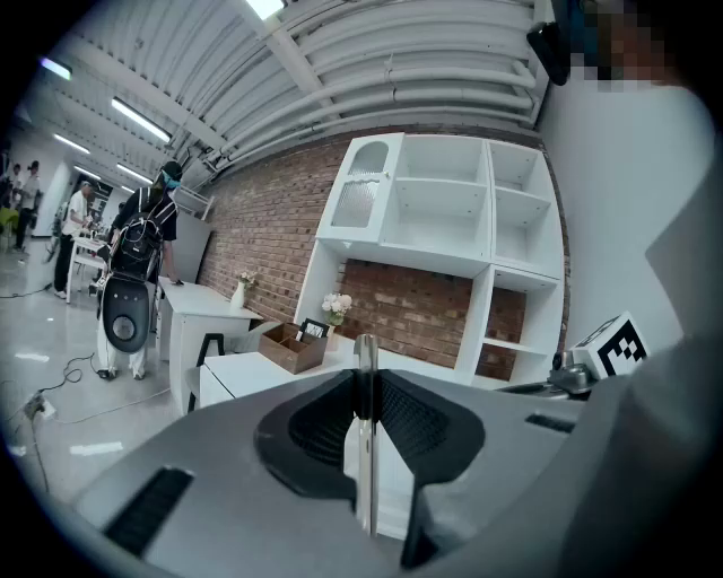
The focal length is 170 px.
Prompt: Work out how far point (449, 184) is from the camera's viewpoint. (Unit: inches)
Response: roughly 23.6 inches

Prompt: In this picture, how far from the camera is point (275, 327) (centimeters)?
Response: roughly 62.1 centimeters

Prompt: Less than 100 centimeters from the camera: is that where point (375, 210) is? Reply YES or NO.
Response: YES

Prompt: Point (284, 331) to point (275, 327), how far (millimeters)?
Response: roughly 48 millimeters

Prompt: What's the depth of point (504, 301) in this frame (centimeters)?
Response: roughly 69.2 centimeters

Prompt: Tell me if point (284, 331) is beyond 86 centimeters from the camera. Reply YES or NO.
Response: NO

